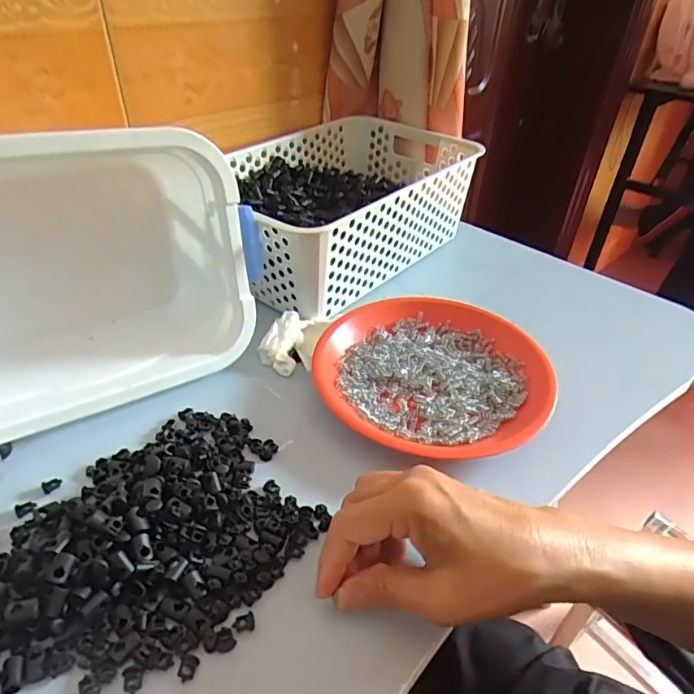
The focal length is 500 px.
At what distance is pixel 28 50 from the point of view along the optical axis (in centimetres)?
39.8

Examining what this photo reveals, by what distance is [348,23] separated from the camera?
1.841ft

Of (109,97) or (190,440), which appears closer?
(190,440)

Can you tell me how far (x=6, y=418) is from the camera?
35.3cm

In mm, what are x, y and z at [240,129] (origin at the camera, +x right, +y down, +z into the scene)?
(-119, -245, 564)

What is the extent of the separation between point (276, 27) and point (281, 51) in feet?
0.080

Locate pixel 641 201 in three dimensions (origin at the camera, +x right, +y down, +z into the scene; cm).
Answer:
(88.3, -43.5, 150.2)

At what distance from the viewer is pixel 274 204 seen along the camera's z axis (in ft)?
1.771

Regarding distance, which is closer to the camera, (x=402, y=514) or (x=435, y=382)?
(x=402, y=514)

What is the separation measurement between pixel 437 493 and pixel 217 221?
10.99 inches

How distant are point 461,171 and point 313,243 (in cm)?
22.2

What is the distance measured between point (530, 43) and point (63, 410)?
1.362 metres

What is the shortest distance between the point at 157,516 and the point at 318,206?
1.173 ft

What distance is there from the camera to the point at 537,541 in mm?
255

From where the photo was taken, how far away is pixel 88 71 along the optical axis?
0.434m

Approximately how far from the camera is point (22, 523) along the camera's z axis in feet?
1.015

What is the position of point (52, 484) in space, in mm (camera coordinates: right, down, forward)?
(-197, 92, 335)

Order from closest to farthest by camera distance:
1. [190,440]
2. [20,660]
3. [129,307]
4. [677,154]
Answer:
[20,660] < [190,440] < [129,307] < [677,154]

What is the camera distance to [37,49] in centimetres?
40.2

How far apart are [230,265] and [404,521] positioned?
0.260 meters

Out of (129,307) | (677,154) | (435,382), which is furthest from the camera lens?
(677,154)

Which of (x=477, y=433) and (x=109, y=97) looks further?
(x=109, y=97)

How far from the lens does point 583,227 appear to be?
172.6 centimetres
